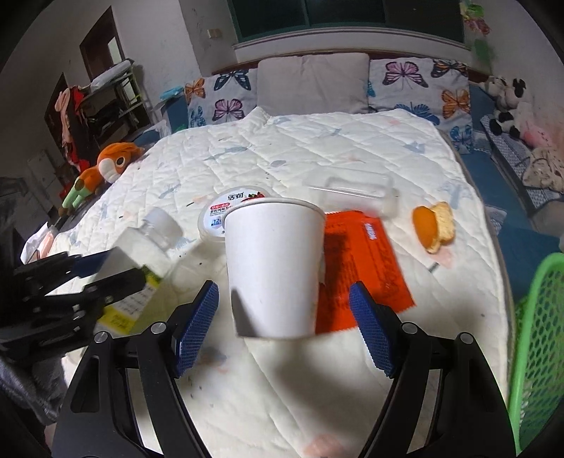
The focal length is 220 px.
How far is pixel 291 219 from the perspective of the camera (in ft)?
0.44

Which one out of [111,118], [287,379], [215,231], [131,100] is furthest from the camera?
[131,100]

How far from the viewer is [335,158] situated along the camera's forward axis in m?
0.30

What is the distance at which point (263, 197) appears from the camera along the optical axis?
9.35 inches

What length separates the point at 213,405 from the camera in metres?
0.12

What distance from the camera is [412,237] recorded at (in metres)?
0.18

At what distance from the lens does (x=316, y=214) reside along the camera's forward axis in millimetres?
142

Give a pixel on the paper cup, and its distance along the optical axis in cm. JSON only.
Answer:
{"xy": [275, 268], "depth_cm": 12.4}

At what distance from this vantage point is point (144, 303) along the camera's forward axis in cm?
14.2

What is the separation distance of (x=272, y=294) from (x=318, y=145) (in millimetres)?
285

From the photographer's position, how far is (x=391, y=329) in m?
0.07

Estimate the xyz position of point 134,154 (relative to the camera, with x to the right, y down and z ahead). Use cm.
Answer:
(-44.6, -21.9, 51.0)

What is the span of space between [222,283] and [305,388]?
0.12 metres

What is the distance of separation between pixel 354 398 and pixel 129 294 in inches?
6.83

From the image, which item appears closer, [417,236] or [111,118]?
[417,236]

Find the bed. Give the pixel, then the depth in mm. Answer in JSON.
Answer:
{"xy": [352, 148], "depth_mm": 313}

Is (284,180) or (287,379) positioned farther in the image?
(284,180)

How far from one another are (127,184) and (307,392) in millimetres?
553

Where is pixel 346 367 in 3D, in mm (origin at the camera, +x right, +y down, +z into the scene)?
(44, 98, 124)
